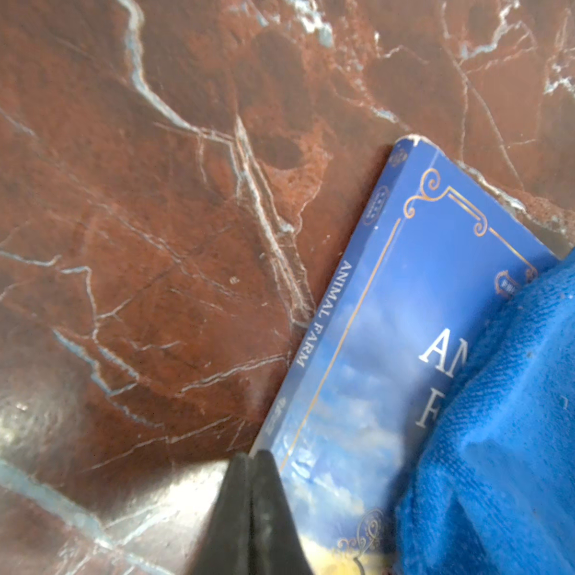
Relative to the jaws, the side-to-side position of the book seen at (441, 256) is 6.5 centimeters right.
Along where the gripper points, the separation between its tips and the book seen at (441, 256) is 4.1 centimeters.
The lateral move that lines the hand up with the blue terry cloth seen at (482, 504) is 7.9 centimeters right.
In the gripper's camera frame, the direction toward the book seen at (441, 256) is up.
